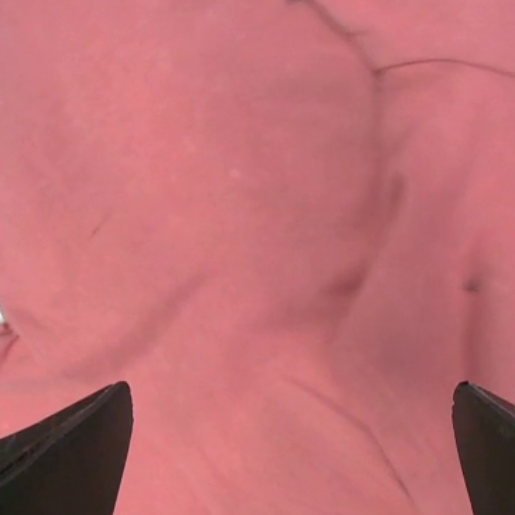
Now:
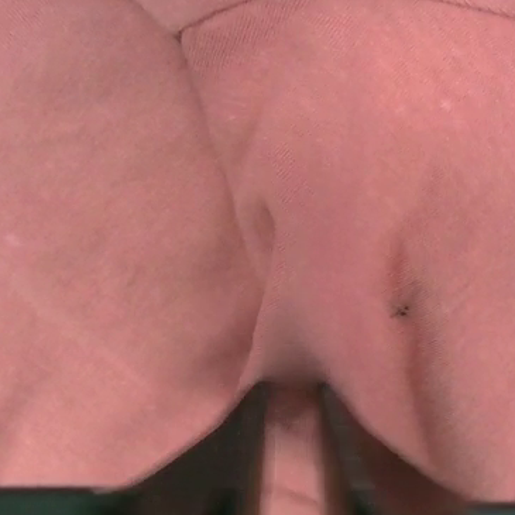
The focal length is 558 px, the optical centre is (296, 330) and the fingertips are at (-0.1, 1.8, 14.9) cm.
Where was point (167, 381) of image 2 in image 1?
[297, 295]
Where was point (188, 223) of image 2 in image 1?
[346, 188]
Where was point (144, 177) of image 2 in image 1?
[330, 153]
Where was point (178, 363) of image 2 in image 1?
[308, 283]
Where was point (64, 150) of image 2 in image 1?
[287, 126]
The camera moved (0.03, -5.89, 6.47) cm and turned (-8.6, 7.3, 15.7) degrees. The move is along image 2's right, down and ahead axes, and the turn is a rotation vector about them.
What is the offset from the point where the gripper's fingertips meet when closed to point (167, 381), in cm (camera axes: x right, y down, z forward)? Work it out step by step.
Match in image 1: (297, 295)
Lens distortion: small
Corrected for the turn = (297, 295) rotated by (8.6, -7.3, -15.7) degrees = (204, 221)
Parallax in y = 221 - 381 = -160 px
Pixels from centre = 221 - 330 = -109 px
Depth = (focal length * move down - pixels from centre * move ahead) / parallax = (558 * (-5.89) - (-109) * 6.47) / (-160) = (-3286.62 - (-705.23)) / (-160) = -2581.39 / (-160) = 16.1 cm
Right of the camera = (x - centre x) * depth / focal length = (167 - 296) * 16.1 / 558 = -3.7 cm
Down from the camera = (y - centre y) * depth / focal length = (381 - 330) * 16.1 / 558 = 1.5 cm
From the fingertips = (right, down, depth) - fingertips = (-3.7, 1.5, 16.1) - (-0.1, 1.8, 14.9) = (-3.6, -0.3, 1.2) cm
Between the fingers? maybe
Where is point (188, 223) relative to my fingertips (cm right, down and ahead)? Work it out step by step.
Match in image 1: (346, 188)
Lens distortion: small
Corrected for the turn = (346, 188) rotated by (8.6, -7.3, -15.7) degrees = (222, 96)
Parallax in y = 96 - 223 = -127 px
Pixels from centre = 96 - 330 = -234 px
Depth = (focal length * move down - pixels from centre * move ahead) / parallax = (558 * (-5.89) - (-234) * 6.47) / (-127) = (-3286.62 - (-1513.98)) / (-127) = -1772.64 / (-127) = 14.0 cm
Right of the camera = (x - centre x) * depth / focal length = (188 - 296) * 14.0 / 558 = -2.7 cm
Down from the camera = (y - centre y) * depth / focal length = (223 - 330) * 14.0 / 558 = -2.7 cm
From the fingertips = (right, down, depth) - fingertips = (-2.7, -2.7, 14.0) - (-0.1, 1.8, 14.9) = (-2.6, -4.5, -0.9) cm
Between the fingers? no
